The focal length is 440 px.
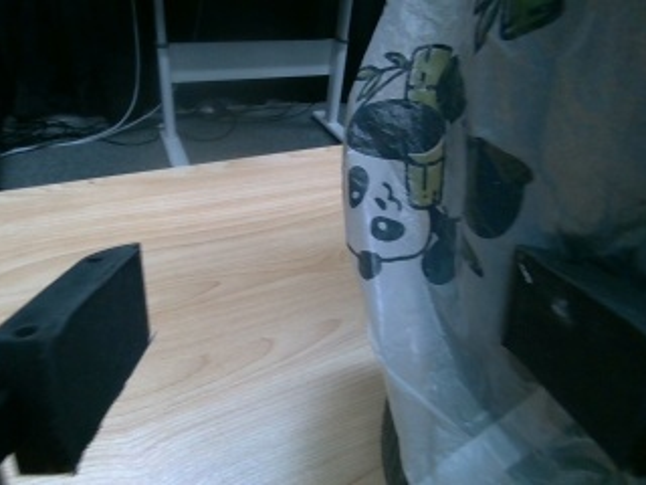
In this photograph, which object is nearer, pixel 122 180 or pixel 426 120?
pixel 426 120

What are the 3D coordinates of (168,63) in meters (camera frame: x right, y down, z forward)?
(-0.567, -0.655, 1.558)

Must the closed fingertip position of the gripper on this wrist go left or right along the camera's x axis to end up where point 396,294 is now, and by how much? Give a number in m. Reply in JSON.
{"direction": "right", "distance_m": 0.021}

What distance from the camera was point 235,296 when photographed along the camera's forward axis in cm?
31.1

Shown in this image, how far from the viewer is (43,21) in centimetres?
155.9

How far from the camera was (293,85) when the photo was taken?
2091mm

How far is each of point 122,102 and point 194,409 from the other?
1.845 metres

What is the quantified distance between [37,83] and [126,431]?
194.3 centimetres

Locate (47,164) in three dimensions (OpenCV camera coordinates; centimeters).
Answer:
(-100.6, -28.4, 150.8)

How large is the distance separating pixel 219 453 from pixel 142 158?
1.588 meters

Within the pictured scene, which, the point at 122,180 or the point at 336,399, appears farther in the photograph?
the point at 122,180

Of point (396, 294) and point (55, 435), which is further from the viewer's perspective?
point (396, 294)

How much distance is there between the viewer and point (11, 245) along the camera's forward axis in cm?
32.0

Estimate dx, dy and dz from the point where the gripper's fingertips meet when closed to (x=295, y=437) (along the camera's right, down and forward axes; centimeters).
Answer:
(-1.4, 9.8, 12.1)

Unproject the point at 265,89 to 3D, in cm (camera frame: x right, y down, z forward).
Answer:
(-27.8, -72.7, 207.4)

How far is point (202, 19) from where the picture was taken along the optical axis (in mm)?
1720

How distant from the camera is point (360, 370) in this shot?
27.5cm

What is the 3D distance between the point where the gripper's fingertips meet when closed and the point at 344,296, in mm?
214

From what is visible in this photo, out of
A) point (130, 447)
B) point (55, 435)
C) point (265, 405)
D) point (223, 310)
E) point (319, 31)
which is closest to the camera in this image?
point (55, 435)

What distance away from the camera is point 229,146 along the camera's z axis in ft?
5.786

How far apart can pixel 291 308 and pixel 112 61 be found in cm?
176.2

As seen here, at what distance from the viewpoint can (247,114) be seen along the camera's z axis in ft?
6.640

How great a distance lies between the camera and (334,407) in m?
0.253

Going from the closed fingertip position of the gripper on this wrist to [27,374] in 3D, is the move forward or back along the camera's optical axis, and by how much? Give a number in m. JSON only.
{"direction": "back", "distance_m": 0.054}

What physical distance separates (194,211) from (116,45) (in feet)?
5.297

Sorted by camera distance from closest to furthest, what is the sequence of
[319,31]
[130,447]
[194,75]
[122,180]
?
[130,447] → [122,180] → [194,75] → [319,31]

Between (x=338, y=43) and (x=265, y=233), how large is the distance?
166.1cm
